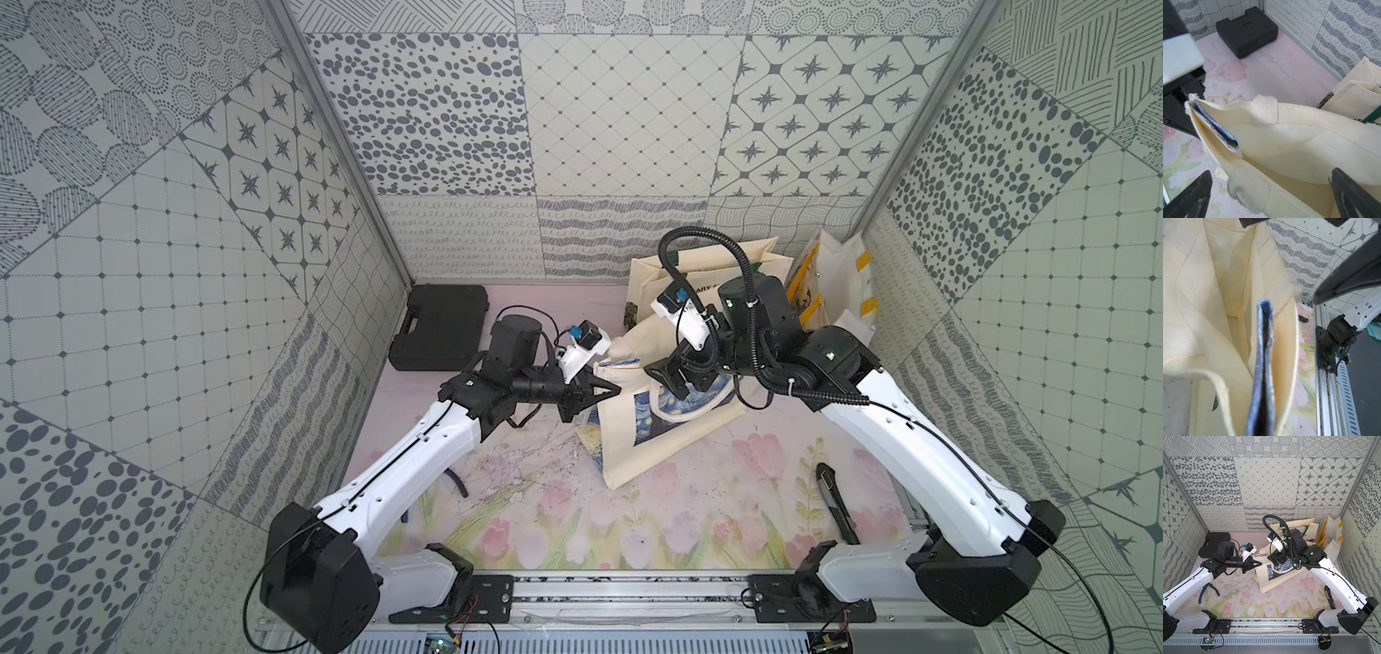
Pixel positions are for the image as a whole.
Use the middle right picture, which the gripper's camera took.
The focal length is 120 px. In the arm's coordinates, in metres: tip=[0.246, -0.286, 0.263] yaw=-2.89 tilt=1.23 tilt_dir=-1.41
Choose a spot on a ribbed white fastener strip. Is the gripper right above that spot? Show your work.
Ribbed white fastener strip: at (1173, 342)
Where the gripper would land: (1233, 427)
Error right in the picture ≈ -0.069 m
Error up in the picture ≈ 0.024 m
Picture right, in the arm's axes = (cos(yaw), sin(yaw)) = (cos(-2.89), sin(-2.89)) = (-0.969, -0.249)
Picture up, in the arm's axes = (-sin(yaw), cos(yaw)) = (0.249, -0.969)
Move = error right * picture right + error up * picture up = -0.069 * (-0.969, -0.249) + 0.024 * (0.249, -0.969) = (0.073, -0.006) m
Target = tip + move = (0.246, -0.286) + (0.073, -0.006) = (0.319, -0.292) m
Distance to move = sqrt(0.073^2 + (-0.006)^2) = 0.073 m
Lined up (within 0.02 m)? 0.073 >= 0.02, so no
